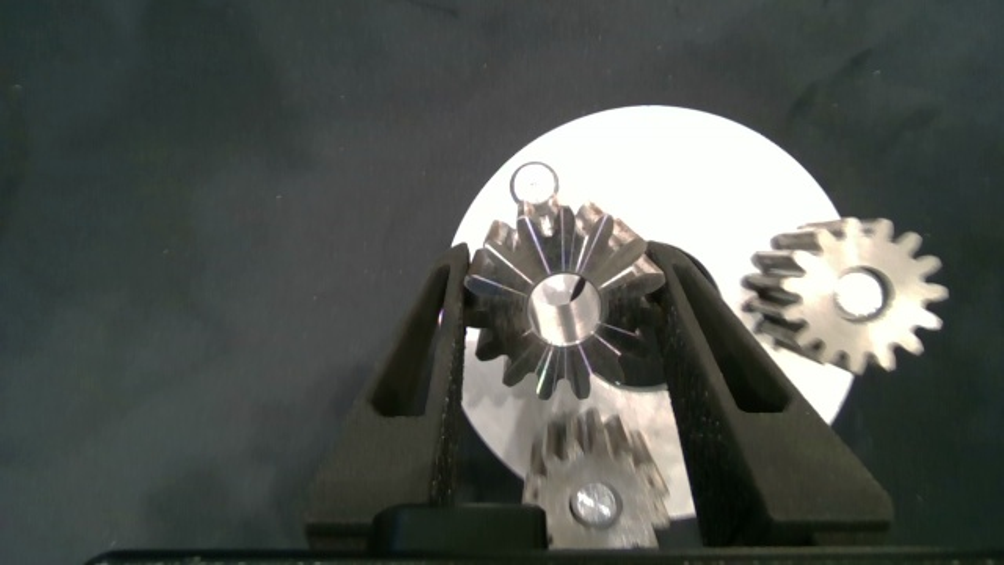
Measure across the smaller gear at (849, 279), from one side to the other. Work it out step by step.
Actual size ≈ 4.2 cm
Edges: (823, 361), (870, 219)
Size in the image = √((870 - 823)² + (361 - 219)²) = 150 px
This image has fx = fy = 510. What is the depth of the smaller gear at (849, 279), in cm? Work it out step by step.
Depth = focal length × actual size / size in the image = 510 × 4.2 / 150 = 14.3 cm
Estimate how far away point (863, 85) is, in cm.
16.8
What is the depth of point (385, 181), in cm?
18.4
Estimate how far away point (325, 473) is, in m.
0.068
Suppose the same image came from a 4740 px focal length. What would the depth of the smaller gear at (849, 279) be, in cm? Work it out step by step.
Depth = focal length × actual size / size in the image = 4740 × 4.2 / 150 = 132.7 cm
